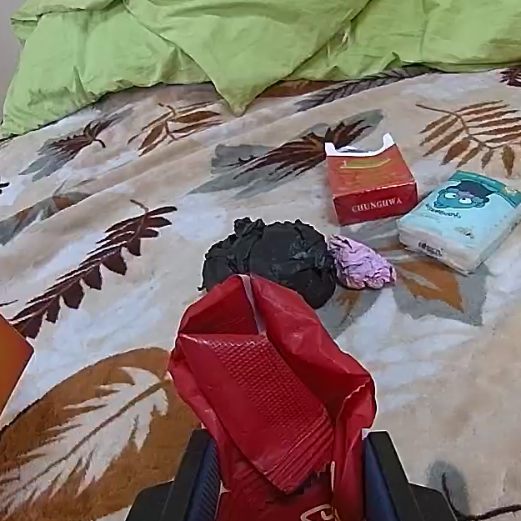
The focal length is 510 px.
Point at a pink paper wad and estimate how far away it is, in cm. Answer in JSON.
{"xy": [362, 262], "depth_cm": 28.2}
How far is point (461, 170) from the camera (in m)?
0.351
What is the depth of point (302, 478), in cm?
11.1
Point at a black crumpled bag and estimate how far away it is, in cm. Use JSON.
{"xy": [274, 254], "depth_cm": 27.6}
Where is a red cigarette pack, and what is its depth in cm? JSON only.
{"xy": [371, 184], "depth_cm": 32.8}
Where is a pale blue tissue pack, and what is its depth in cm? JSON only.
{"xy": [461, 222], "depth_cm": 27.8}
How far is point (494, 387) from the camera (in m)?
0.211
